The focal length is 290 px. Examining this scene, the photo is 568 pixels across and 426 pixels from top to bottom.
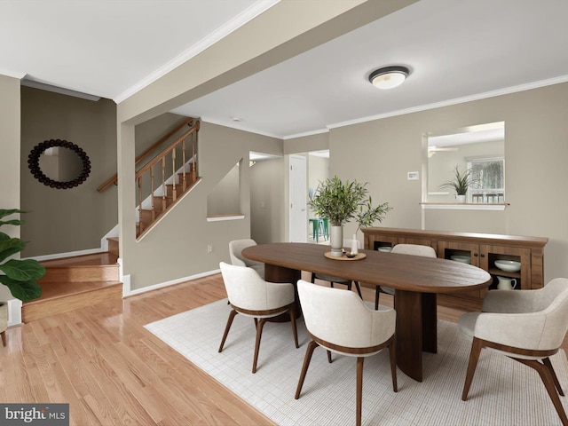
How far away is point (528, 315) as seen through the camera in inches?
60.9

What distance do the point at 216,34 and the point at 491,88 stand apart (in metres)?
3.18

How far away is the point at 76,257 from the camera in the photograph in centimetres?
418

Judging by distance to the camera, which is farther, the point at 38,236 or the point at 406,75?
the point at 38,236

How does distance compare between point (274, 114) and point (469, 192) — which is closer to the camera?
point (274, 114)

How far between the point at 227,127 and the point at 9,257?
11.0ft

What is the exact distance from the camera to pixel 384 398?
1.84 metres

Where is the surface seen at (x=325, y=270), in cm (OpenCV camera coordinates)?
(30, 42, 212)

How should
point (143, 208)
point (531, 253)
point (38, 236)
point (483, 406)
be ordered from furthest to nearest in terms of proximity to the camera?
1. point (143, 208)
2. point (38, 236)
3. point (531, 253)
4. point (483, 406)

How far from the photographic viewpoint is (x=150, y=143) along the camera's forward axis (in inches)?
189

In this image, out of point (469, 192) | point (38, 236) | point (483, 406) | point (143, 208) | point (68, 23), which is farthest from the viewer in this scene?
point (469, 192)

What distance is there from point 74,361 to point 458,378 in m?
2.82

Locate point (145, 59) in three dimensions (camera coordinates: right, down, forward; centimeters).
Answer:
(-125, -139, 264)

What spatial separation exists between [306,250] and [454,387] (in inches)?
60.1

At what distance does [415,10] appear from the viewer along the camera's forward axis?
1.98m

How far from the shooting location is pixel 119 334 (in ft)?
8.90

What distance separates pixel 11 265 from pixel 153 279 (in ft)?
5.68

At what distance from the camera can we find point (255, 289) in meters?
2.15

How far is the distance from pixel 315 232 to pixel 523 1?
6298mm

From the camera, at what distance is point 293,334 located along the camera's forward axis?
2596 millimetres

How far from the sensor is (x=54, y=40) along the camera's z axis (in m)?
2.34

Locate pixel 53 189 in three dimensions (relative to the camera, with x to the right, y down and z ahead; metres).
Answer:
(-3.20, -0.33, 4.07)

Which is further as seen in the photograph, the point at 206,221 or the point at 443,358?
the point at 206,221
